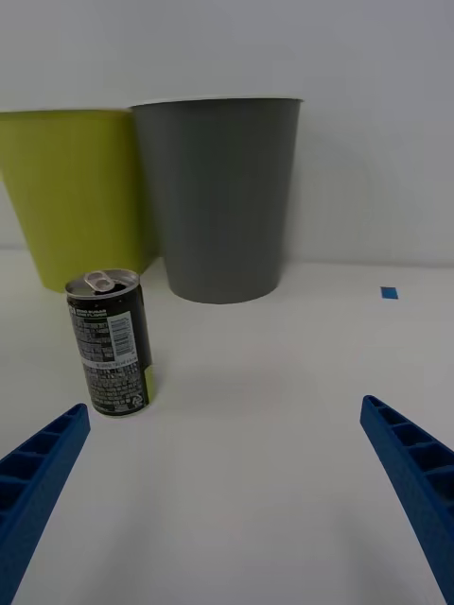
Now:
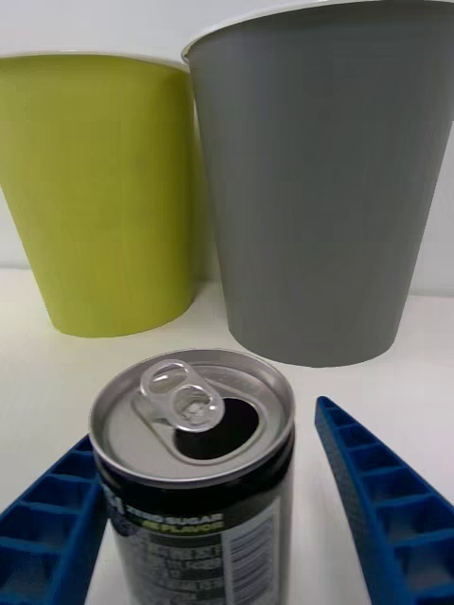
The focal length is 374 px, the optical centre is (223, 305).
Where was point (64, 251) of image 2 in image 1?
[54, 232]
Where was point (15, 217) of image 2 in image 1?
[18, 209]
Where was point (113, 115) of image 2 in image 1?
[86, 144]
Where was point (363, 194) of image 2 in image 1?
[238, 196]
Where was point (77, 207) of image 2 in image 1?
[62, 202]
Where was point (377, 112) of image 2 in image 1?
[239, 151]
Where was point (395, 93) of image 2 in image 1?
[248, 140]
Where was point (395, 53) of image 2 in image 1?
[244, 121]
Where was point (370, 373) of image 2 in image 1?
[253, 306]
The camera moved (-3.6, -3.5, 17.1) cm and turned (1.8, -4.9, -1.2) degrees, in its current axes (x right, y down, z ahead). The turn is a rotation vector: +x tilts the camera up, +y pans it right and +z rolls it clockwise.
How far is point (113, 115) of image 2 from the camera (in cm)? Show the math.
Same point in image 1: (86, 144)
Lens distortion: small
With the camera's turn undone = (86, 144) rotated by (-1.8, 4.9, 1.2) degrees = (126, 159)
Parallax in y = 159 − 115 = 44 px
Pixels from centre = 159 − 305 = -146 px
Depth = (focal length × move down − pixels from centre × move ahead) / parallax = (374 × (-3.5) − (-146) × 17.1) / 44 = (-1309 − (-2496.6)) / 44 = 1187.6 / 44 = 27.0 cm
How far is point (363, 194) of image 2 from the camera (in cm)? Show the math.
Same point in image 1: (238, 196)
Lens distortion: small
With the camera's turn undone = (238, 196) rotated by (-1.8, 4.9, 1.2) degrees = (272, 209)
Parallax in x = 272 − 363 = -91 px
Pixels from centre = 272 − 223 = 49 px
Depth = (focal length × move right − pixels from centre × move ahead) / parallax = (374 × (-3.6) − 49 × 17.1) / (-91) = (-1346.4 − 837.9) / (-91) = -2184.3 / (-91) = 24.0 cm
